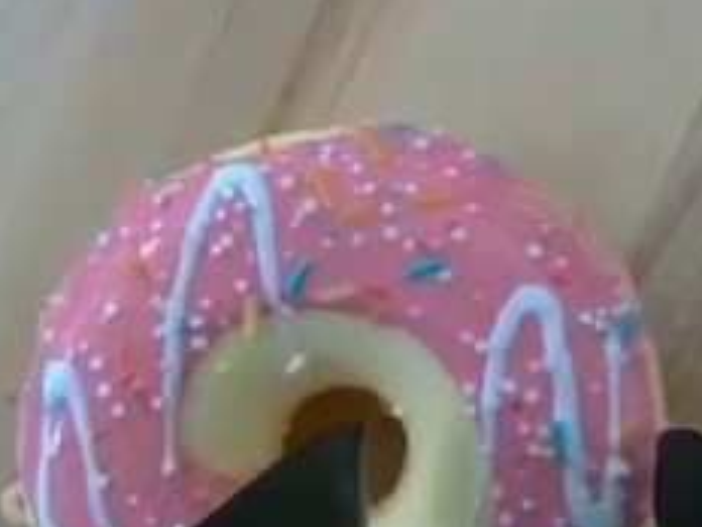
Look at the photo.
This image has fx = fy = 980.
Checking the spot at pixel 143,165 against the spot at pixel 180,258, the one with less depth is the spot at pixel 180,258.
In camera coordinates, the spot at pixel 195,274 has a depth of 11.2 centimeters.
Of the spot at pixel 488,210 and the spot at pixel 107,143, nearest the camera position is the spot at pixel 488,210.
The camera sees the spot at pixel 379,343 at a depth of 11.0 centimeters.
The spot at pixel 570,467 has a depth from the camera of 10.5 centimeters.
